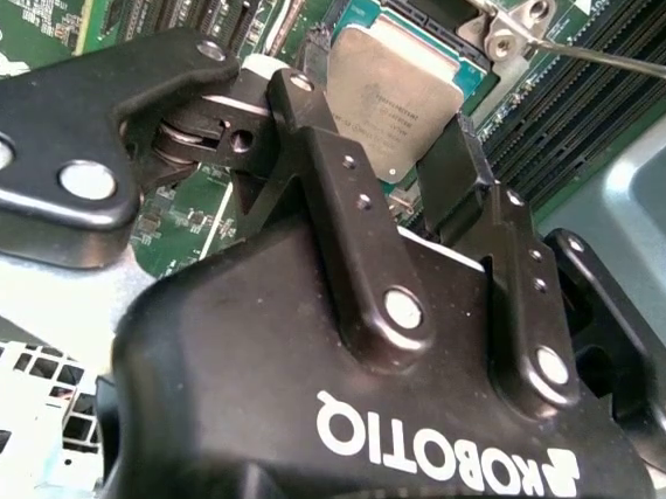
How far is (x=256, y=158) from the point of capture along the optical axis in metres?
0.13

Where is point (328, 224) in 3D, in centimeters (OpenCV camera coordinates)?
(-0.1, -0.5, 8.7)

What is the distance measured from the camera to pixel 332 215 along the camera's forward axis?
0.286 ft

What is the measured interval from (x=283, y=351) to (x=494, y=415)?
0.04 metres

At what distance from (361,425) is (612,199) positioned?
0.565 feet

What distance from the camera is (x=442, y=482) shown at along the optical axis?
6.8 cm

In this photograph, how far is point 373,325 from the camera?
0.07 meters

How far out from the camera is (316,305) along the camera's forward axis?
79 millimetres

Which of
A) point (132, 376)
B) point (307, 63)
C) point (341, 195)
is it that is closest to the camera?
point (132, 376)

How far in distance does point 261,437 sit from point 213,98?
0.08 metres

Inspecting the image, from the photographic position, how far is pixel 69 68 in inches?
3.44

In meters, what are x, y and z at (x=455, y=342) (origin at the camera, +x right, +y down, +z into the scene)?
(0.023, 0.018, 0.089)

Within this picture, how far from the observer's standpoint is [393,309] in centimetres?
7.7

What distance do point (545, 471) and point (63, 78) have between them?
111 millimetres

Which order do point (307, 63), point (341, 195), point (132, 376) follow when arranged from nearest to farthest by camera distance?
point (132, 376), point (341, 195), point (307, 63)

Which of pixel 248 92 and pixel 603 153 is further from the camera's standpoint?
pixel 603 153

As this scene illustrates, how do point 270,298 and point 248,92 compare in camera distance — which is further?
point 248,92

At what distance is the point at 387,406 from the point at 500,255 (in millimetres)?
56

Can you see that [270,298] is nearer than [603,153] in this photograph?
Yes

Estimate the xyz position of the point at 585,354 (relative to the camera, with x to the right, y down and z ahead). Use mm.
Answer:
(66, 28, 121)

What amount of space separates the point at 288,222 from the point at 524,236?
0.06 m

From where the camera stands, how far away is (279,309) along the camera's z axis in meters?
0.07

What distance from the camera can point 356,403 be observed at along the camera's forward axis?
0.07 metres
